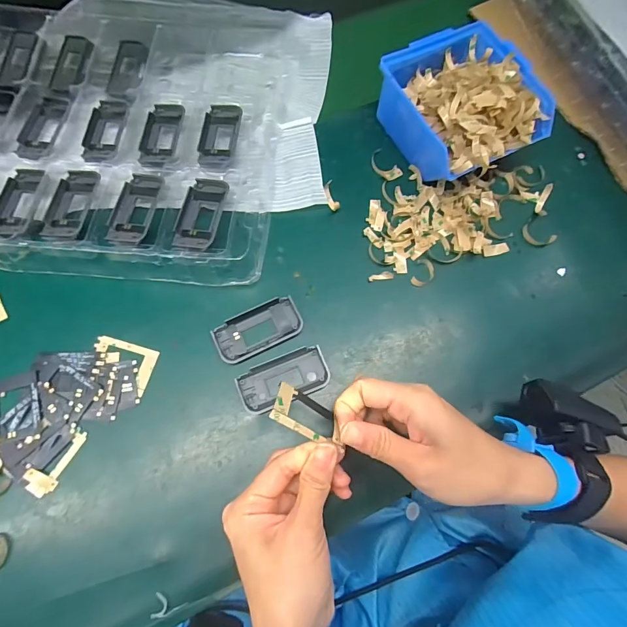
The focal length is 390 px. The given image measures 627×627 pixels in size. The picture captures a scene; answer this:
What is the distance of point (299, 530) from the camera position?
0.227 metres

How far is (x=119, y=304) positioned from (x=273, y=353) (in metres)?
0.144

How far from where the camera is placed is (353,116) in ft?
1.388

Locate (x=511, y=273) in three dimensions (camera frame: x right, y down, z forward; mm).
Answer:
(192, -38, 372)

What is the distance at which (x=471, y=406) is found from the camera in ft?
1.084

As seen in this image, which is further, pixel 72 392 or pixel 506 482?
pixel 72 392

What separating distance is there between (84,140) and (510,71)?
42.2 cm

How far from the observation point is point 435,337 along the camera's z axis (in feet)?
1.141

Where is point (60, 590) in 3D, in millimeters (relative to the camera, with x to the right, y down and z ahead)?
(-187, 205, 285)

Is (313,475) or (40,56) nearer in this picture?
(313,475)

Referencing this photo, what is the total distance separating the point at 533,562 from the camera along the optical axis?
0.262m

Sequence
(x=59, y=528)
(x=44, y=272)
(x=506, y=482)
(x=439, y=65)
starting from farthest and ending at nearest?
(x=439, y=65) → (x=44, y=272) → (x=59, y=528) → (x=506, y=482)

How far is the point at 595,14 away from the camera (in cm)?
37.9

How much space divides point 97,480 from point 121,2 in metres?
0.531

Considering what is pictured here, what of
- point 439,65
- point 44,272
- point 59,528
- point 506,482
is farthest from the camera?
point 439,65

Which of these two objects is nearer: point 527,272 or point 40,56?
point 527,272

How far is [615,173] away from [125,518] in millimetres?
572

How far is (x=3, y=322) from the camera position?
1.099ft

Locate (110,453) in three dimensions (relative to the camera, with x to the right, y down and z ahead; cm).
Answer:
(-16.3, 11.2, 30.8)

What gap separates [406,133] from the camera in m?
0.379

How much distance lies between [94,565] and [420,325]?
322mm

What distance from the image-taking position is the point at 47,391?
31.6 cm

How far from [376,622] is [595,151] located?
52.0 cm
